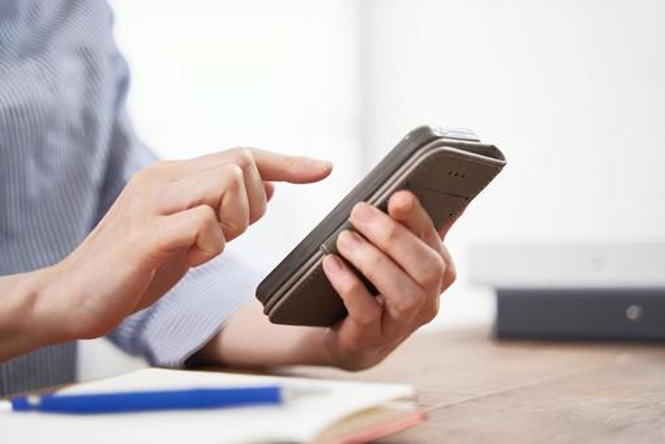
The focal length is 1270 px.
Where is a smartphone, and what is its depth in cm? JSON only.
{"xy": [400, 169], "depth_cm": 62.1}
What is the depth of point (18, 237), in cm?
85.9
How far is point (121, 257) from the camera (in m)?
0.645
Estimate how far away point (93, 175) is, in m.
0.898
